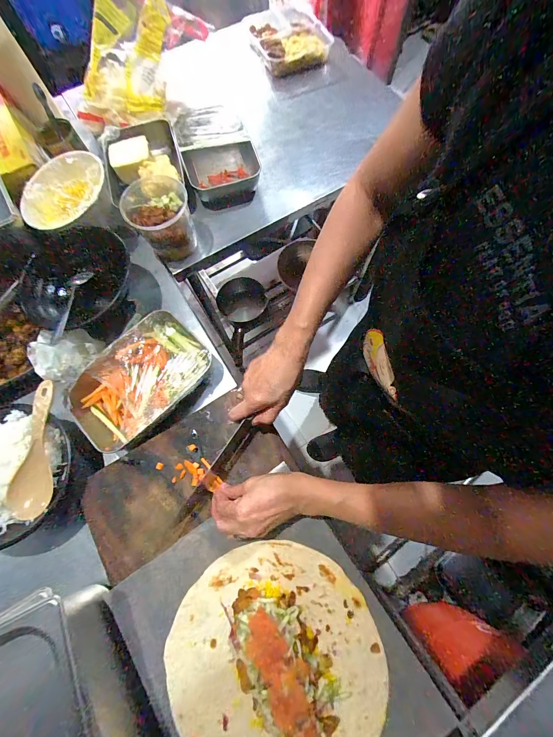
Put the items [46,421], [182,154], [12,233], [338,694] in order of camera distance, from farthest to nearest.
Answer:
[182,154], [12,233], [46,421], [338,694]

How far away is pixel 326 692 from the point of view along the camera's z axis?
338 millimetres

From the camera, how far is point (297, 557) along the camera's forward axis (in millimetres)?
387

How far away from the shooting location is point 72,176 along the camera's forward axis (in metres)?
0.557

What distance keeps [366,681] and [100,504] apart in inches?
16.42

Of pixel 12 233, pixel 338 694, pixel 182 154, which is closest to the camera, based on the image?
pixel 338 694

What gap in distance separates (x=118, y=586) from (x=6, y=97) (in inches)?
41.35

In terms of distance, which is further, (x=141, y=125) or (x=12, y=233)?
(x=141, y=125)

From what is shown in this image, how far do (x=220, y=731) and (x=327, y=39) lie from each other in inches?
52.18

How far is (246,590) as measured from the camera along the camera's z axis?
14.83 inches

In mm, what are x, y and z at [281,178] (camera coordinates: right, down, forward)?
(12, -418, 637)

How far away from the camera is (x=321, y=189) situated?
634mm

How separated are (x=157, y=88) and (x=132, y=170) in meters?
0.234

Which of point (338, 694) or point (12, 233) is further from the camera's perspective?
point (12, 233)

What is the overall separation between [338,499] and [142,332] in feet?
1.330

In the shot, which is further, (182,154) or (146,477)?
(182,154)

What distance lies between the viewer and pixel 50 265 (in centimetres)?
51.2

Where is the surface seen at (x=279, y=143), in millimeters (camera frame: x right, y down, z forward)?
(6, -520, 669)

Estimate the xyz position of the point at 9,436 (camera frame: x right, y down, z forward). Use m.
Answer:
(-0.403, 0.103, 0.437)

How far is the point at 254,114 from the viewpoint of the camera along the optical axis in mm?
1021

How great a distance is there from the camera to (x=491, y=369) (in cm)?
41.5

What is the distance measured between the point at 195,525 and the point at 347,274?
1.315 feet

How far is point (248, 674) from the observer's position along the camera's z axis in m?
0.336
